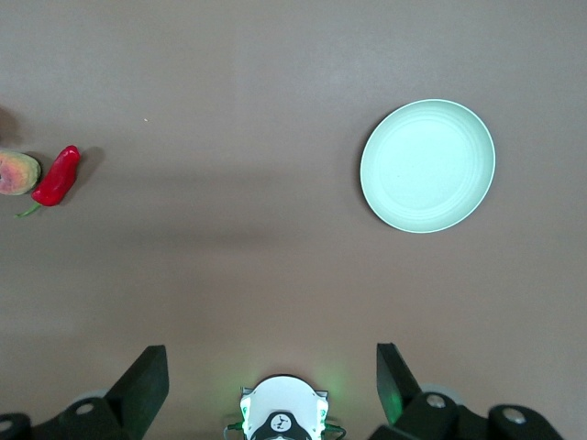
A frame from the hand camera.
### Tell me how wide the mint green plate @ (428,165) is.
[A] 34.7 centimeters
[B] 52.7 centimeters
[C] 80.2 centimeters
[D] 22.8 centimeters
D

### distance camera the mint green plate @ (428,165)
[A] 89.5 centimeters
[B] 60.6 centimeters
B

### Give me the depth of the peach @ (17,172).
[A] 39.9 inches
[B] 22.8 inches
B

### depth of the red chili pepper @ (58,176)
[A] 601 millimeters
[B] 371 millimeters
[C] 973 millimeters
A

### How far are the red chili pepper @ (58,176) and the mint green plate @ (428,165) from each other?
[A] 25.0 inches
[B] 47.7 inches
A

